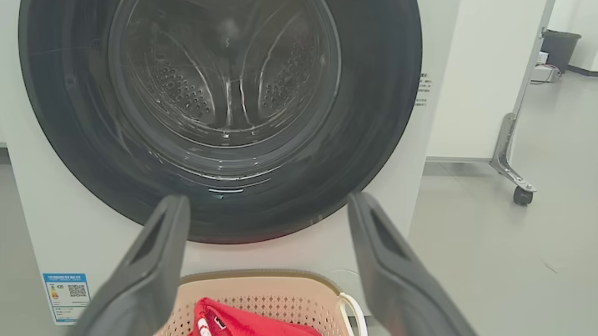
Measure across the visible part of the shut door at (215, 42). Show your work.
Actual span ≈ 47.1 cm
Edges: (18, 42), (421, 42)
Span in pixels = 421 - 18 = 403 px
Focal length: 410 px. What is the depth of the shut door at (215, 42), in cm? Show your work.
Depth = focal length * actual span / span in pixels = 410 * 47.1 / 403 = 47.9 cm
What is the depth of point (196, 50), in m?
0.55
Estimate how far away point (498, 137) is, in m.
1.22
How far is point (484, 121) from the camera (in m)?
1.20
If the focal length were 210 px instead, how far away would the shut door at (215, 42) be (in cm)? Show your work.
Depth = focal length * actual span / span in pixels = 210 * 47.1 / 403 = 24.5 cm
